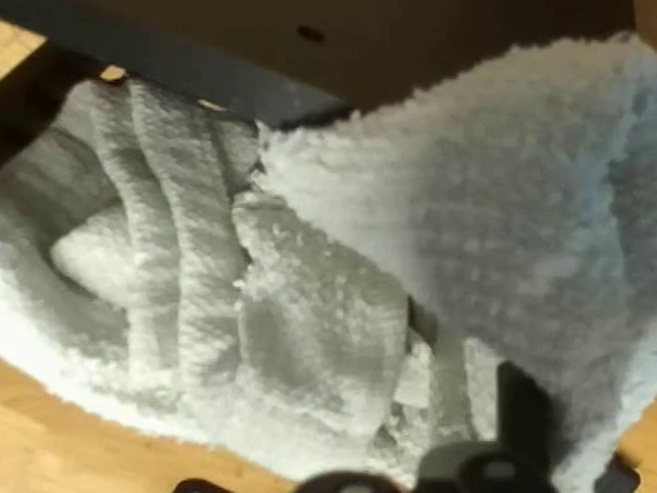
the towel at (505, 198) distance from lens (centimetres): 13.3
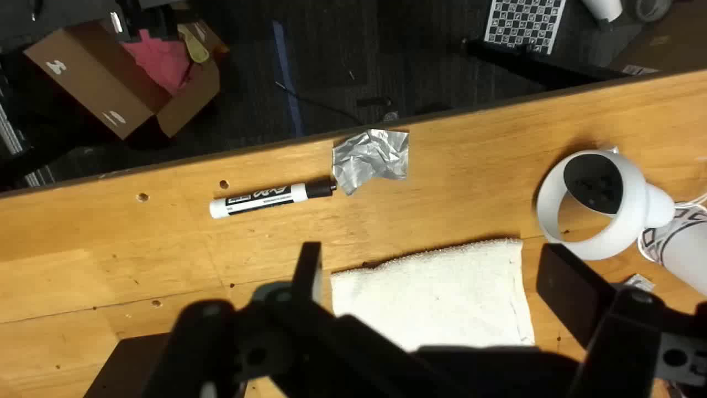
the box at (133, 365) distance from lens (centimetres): 43.5
